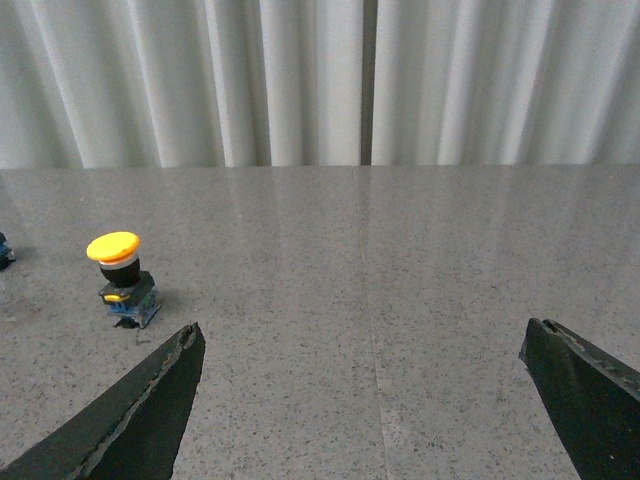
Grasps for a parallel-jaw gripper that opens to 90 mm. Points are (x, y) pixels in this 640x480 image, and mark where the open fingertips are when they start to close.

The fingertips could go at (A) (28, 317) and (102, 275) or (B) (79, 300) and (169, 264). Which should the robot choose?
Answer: B

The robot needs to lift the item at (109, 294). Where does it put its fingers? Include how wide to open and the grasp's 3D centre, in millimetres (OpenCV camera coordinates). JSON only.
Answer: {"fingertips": [[82, 287], [160, 265]], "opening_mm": 60, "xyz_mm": [-163, 26, 327]}

